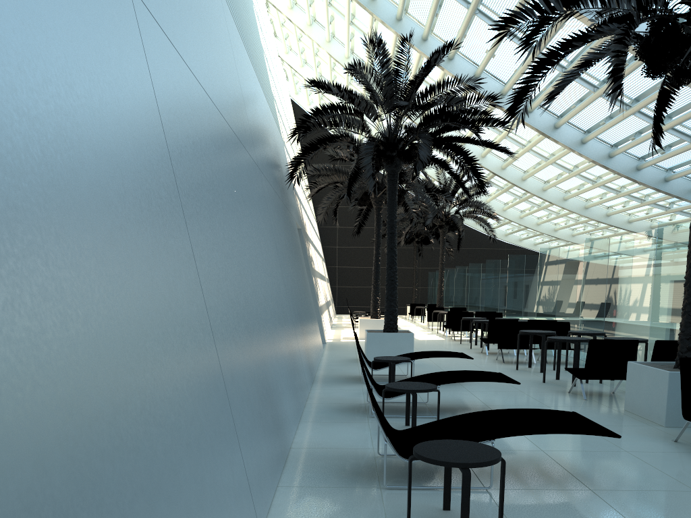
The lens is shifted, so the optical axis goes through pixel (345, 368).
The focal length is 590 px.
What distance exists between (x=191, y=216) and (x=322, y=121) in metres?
8.44

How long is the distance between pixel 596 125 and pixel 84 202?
736 inches

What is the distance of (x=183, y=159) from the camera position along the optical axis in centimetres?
369

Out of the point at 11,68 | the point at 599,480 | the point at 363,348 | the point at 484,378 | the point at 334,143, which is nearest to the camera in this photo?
the point at 11,68

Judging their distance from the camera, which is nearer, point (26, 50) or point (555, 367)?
point (26, 50)

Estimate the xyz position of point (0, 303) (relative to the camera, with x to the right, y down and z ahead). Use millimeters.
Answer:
(-836, -158, 1425)

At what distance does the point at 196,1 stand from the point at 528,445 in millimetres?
5383

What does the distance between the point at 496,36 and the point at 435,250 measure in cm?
3069

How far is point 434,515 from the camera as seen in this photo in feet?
13.2

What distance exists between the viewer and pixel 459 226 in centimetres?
2405

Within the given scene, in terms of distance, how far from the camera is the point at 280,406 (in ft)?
18.4

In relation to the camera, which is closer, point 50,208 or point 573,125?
point 50,208

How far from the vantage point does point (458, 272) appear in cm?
2618

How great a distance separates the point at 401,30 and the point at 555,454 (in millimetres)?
16249

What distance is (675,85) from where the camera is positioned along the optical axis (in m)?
7.52

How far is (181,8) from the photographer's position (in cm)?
474

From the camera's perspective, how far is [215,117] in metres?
5.33

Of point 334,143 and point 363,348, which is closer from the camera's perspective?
point 334,143

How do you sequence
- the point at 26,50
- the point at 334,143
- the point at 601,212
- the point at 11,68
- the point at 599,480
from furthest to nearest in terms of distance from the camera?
the point at 601,212 → the point at 334,143 → the point at 599,480 → the point at 26,50 → the point at 11,68

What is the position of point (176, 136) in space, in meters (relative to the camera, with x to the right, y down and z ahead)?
(-1.05, -1.44, 3.64)

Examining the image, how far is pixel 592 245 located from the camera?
1208 centimetres

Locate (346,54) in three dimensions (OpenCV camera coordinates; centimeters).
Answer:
(4, -1232, 2307)

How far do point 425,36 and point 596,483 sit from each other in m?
16.6
